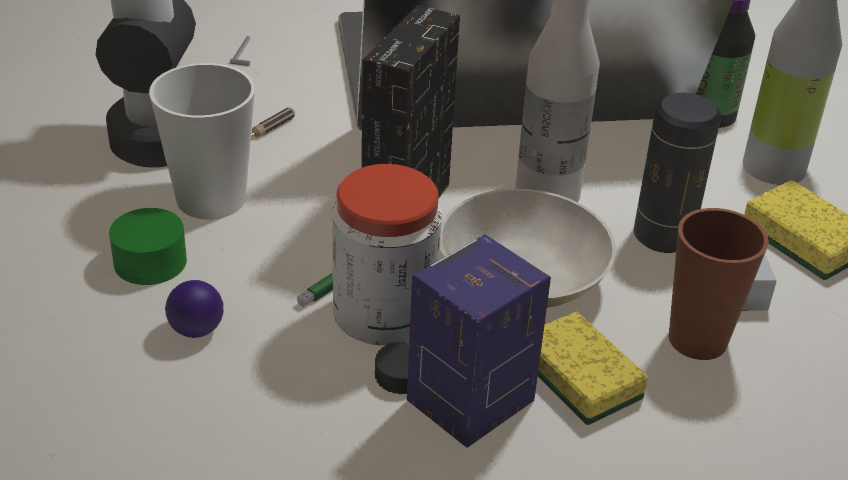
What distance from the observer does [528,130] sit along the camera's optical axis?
1.076m

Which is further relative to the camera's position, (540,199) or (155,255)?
(540,199)

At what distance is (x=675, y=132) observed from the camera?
0.995 metres

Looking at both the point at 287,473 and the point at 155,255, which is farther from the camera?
the point at 155,255

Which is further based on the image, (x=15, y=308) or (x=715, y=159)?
(x=715, y=159)

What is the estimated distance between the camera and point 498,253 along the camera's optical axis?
86.7cm

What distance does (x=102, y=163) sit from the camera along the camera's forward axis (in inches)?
45.03

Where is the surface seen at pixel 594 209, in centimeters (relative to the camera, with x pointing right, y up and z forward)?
(15.4, 2.8, 111.8)

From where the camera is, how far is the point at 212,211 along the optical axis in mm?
1078

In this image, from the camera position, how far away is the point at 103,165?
1.141 metres

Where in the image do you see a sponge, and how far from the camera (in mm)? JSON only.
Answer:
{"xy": [803, 227], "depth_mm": 1064}

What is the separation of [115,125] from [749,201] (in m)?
0.574

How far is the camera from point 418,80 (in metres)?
0.983

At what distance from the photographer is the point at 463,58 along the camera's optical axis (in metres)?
1.131

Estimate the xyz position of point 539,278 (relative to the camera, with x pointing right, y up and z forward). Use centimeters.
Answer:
(7.9, -2.6, 84.8)

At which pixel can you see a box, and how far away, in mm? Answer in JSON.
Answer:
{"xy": [476, 338], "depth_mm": 820}

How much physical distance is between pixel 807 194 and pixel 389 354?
423 millimetres

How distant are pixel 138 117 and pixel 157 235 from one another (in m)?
0.167

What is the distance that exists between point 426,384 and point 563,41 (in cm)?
31.7
